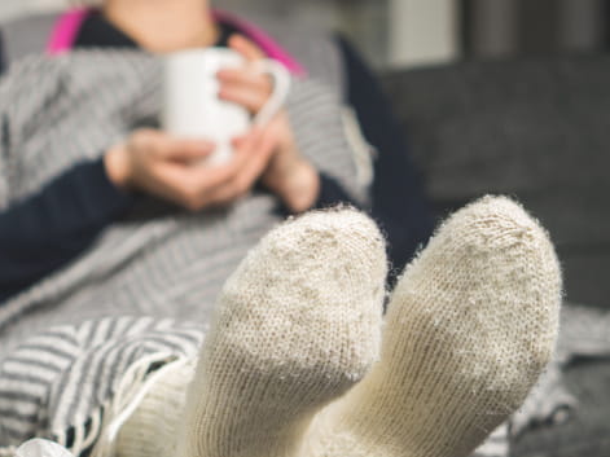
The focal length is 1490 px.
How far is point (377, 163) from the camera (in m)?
1.742
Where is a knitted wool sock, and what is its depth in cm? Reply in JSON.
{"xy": [437, 373], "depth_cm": 102.3}
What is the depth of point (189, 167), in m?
1.464
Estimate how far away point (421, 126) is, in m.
1.937
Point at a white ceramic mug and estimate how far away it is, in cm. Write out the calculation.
Pixel: (205, 101)
Endpoints: (162, 97), (288, 93)
Size in the image = sqrt((288 - 162)^2 + (97 - 93)^2) = 126 px
Real size: about 12.3 cm
Depth = focal length * real size / size in the image = 1490 * 12.3 / 126 = 145.5 cm
